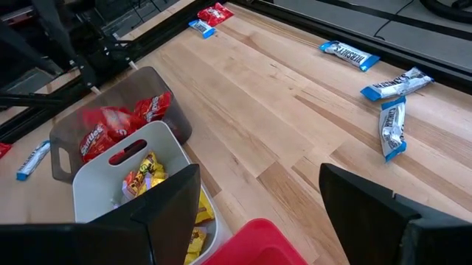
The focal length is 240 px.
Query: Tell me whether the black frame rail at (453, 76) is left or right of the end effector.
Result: right
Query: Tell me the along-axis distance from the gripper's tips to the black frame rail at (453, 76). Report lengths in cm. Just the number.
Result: 21.8
